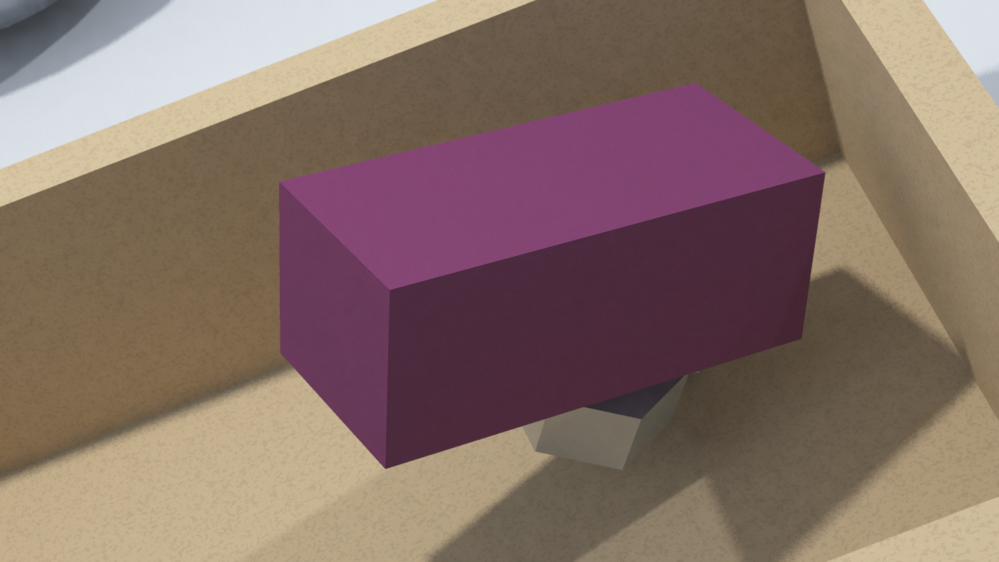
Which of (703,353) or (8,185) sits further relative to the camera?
(8,185)

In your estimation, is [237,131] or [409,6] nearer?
[237,131]

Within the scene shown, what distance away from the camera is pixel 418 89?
475 millimetres

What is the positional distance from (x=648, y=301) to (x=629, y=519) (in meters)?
0.060

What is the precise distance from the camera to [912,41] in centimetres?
42.0

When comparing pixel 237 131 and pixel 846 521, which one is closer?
pixel 846 521

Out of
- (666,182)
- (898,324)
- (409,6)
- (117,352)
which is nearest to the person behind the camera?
(666,182)

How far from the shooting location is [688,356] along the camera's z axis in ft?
1.397

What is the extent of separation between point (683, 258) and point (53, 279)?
0.154 metres

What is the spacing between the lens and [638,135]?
1.413ft

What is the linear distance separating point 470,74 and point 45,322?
113 millimetres

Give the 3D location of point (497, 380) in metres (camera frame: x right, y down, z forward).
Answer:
(0.000, 0.018, 0.401)

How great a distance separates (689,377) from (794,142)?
69 mm

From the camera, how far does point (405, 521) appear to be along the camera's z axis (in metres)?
0.468

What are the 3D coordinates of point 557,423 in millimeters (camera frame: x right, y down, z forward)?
(12, 29, 437)

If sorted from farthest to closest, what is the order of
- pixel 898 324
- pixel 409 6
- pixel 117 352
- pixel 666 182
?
pixel 409 6, pixel 117 352, pixel 898 324, pixel 666 182

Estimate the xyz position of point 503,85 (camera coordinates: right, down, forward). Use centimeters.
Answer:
(0.1, -4.3, 47.9)

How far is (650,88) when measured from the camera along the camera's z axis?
1.604ft

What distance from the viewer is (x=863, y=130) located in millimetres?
470

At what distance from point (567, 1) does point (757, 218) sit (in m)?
0.079

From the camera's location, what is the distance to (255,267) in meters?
0.496

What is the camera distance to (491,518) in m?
0.462

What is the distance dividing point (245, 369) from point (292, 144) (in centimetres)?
6.5
